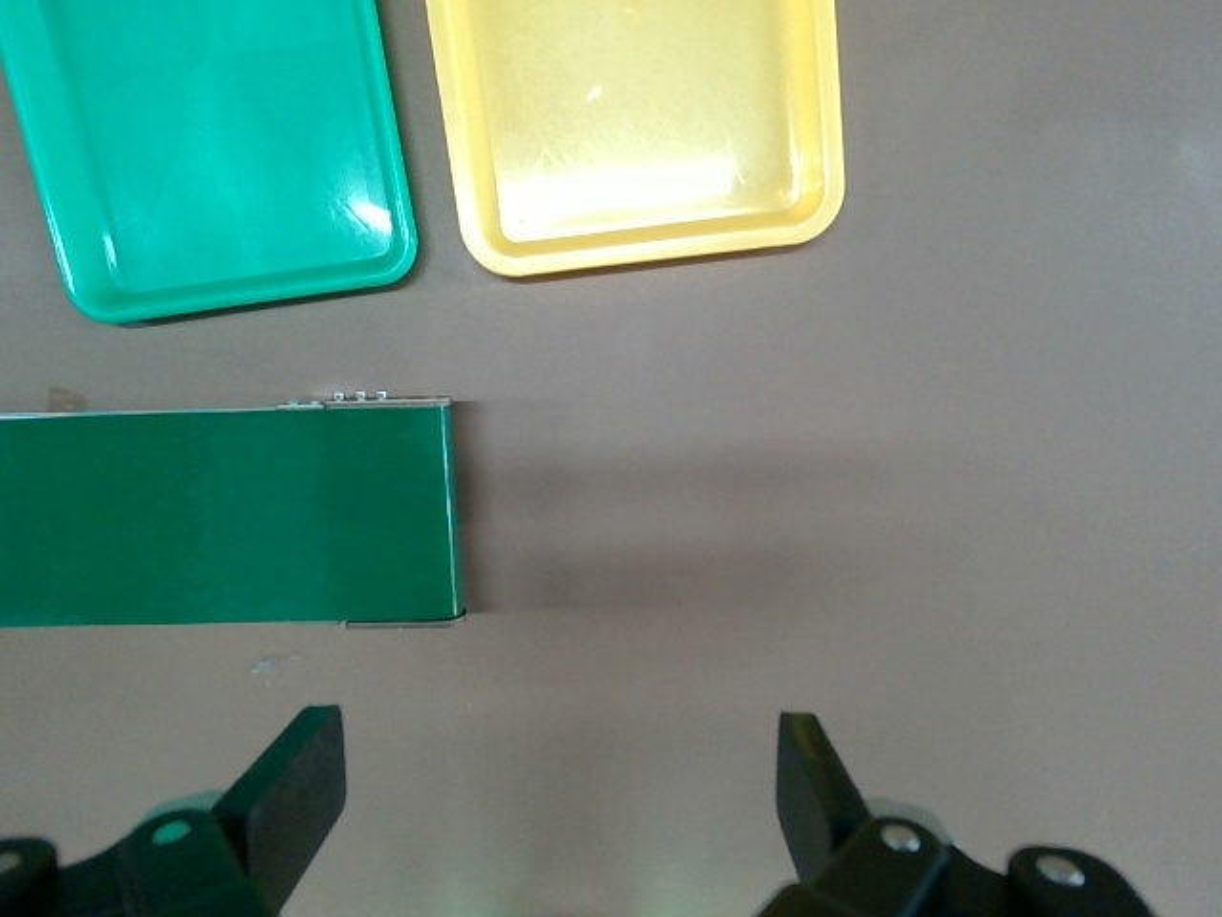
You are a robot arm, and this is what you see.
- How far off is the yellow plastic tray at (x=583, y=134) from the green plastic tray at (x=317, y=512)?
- Roughly 31.9 cm in a straight line.
